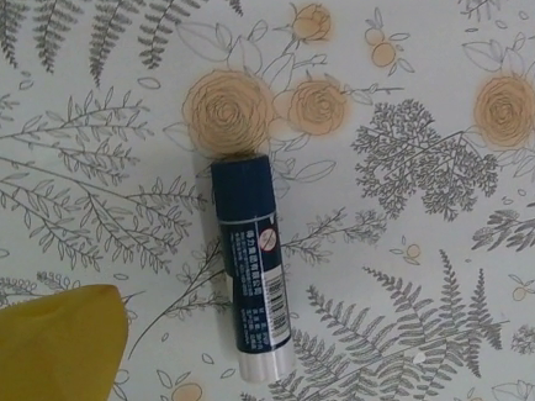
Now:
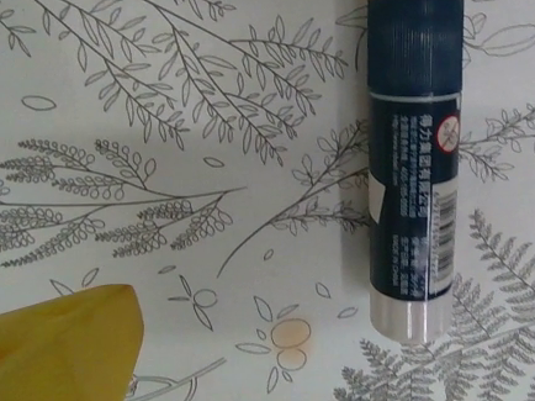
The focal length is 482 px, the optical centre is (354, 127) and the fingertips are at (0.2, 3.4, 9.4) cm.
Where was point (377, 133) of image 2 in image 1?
[225, 245]
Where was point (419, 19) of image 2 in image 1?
[241, 173]
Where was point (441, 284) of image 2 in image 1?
[279, 338]
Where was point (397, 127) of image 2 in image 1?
[233, 240]
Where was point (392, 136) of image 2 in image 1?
[231, 246]
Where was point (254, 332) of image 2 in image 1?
[159, 398]
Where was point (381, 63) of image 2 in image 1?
[222, 201]
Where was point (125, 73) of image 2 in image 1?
[56, 226]
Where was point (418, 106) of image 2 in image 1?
[245, 225]
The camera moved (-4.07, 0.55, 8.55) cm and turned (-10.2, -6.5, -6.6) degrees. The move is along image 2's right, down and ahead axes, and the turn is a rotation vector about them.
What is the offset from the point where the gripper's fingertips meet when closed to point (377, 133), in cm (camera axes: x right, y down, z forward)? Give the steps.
Match in image 1: (225, 245)
Lens distortion: small
With the camera's turn undone = (225, 245) rotated by (10.2, 6.5, 6.6) degrees = (277, 144)
Parallax in x = 277 − 377 = -100 px
Pixels from centre = 277 − 354 = -77 px
Depth = (focal length × move right − pixels from centre × move ahead) ÷ parallax = (482 × (-4.07) − (-77) × 8.55) ÷ (-100) = (-1961.74 − (-658.35)) ÷ (-100) = -1303.39 ÷ (-100) = 13.0 cm
Right of the camera = (x − centre x) × depth ÷ focal length = (377 − 354) × 13.0 ÷ 482 = 0.6 cm
Down from the camera = (y − centre y) × depth ÷ focal length = (133 − 127) × 13.0 ÷ 482 = 0.2 cm
From the fingertips = (right, down, depth) − fingertips = (0.6, 0.2, 13.0) − (0.2, 3.4, 9.4) = (0.4, -3.2, 3.6) cm
Would the fingertips close on that exact spot? no
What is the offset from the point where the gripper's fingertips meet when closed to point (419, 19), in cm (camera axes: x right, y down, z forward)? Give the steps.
Match in image 1: (241, 173)
Lens distortion: small
With the camera's turn undone = (241, 173) rotated by (10.2, 6.5, 6.6) degrees = (298, 77)
Parallax in x = 298 − 419 = -121 px
Pixels from centre = 298 − 354 = -56 px
Depth = (focal length × move right − pixels from centre × move ahead) ÷ parallax = (482 × (-4.07) − (-56) × 8.55) ÷ (-121) = (-1961.74 − (-478.8)) ÷ (-121) = -1482.94 ÷ (-121) = 12.3 cm
Right of the camera = (x − centre x) × depth ÷ focal length = (419 − 354) × 12.3 ÷ 482 = 1.7 cm
Down from the camera = (y − centre y) × depth ÷ focal length = (19 − 127) × 12.3 ÷ 482 = -2.8 cm
From the fingertips = (right, down, depth) − fingertips = (1.7, -2.8, 12.3) − (0.2, 3.4, 9.4) = (1.5, -6.2, 2.9) cm
Would the fingertips close on that exact spot? no
